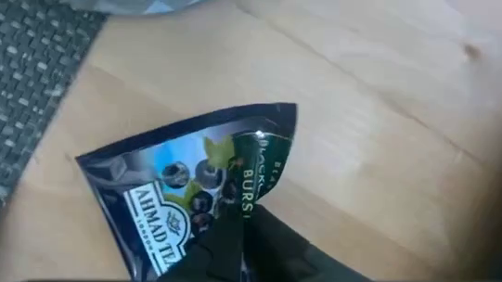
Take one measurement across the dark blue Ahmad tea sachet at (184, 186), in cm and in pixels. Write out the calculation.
Actual span ≈ 7.0 cm
Edges: (109, 222), (293, 136)
Span in pixels = √((293 − 109)² + (222 − 136)²) = 203 px
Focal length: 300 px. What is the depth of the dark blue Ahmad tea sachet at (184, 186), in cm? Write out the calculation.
Depth = focal length × actual span / span in pixels = 300 × 7.0 / 203 = 10.3 cm
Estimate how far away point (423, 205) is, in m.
0.117
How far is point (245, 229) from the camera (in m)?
0.091
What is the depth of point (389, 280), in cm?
11.8
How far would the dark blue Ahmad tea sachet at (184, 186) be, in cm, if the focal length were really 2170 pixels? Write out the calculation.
Depth = focal length × actual span / span in pixels = 2170 × 7.0 / 203 = 74.8 cm
